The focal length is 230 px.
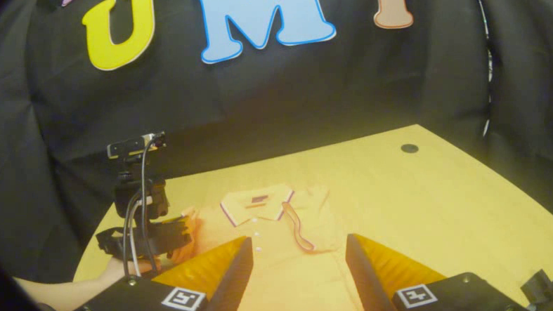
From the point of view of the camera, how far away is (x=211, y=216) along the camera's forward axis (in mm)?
468

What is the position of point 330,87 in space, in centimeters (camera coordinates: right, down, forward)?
(14.8, -21.4, 58.3)

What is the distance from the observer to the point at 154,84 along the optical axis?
0.535 meters

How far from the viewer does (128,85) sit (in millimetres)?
525

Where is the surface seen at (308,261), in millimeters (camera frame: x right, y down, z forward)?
(48, 193, 321)

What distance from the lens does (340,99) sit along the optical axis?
1.989 feet

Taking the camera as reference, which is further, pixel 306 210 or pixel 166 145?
pixel 166 145

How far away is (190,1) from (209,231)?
2.119ft

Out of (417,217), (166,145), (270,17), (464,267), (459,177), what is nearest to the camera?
(464,267)

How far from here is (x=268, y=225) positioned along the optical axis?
0.416m

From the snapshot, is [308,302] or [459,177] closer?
[308,302]

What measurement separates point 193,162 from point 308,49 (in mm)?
494

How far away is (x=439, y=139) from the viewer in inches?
22.36

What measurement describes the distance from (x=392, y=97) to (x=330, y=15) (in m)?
0.349

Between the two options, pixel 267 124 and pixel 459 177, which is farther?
pixel 267 124

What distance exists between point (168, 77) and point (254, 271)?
560 millimetres

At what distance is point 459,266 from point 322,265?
8.99 inches

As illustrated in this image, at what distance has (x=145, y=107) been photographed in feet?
1.842

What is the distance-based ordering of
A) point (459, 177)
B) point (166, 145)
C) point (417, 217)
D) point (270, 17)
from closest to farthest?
point (417, 217), point (459, 177), point (270, 17), point (166, 145)

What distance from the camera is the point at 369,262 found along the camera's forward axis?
0.347 ft

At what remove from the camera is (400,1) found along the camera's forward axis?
427 mm

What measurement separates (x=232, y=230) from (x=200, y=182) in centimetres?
24.5

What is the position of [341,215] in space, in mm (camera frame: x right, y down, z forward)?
(123, 133, 405)
